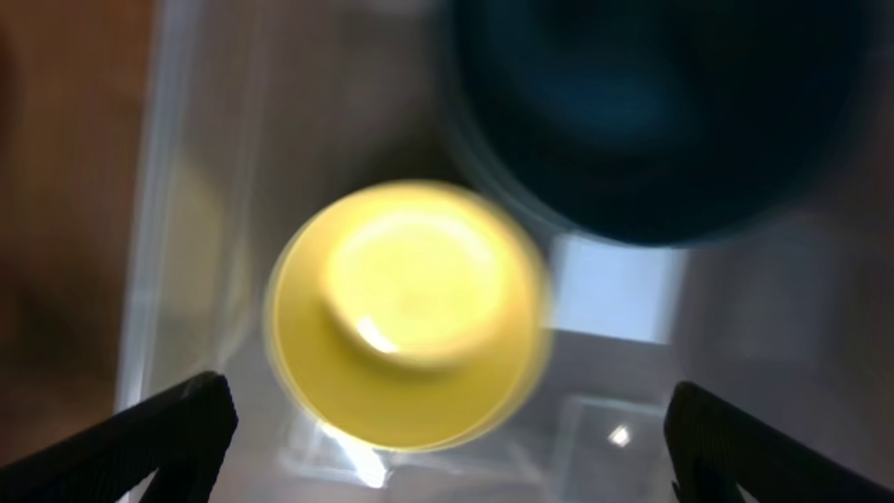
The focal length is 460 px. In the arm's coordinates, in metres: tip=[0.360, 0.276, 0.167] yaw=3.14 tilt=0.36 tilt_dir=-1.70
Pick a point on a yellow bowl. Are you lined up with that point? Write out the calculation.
Yellow bowl: pixel (405, 309)
Going straight down, the gripper lands at: (431, 296)
Offset right in the picture ≈ -0.013 m
Offset up in the picture ≈ -0.007 m
Picture right, in the arm's axes = (cos(yaw), sin(yaw)) = (cos(3.14), sin(3.14)) = (-1.000, 0.002)
Picture up, in the arm's axes = (-sin(yaw), cos(yaw)) = (-0.002, -1.000)
Move = offset right × picture right + offset up × picture up = -0.013 × (-1.000, 0.002) + (-0.007) × (-0.002, -1.000) = (0.013, 0.007) m
Target = tip + move = (0.360, 0.276) + (0.013, 0.007) = (0.373, 0.283) m
Distance to move = √(0.013² + 0.007²) = 0.015 m
Lined up (within 0.02 m)? 0.015 < 0.02, so yes
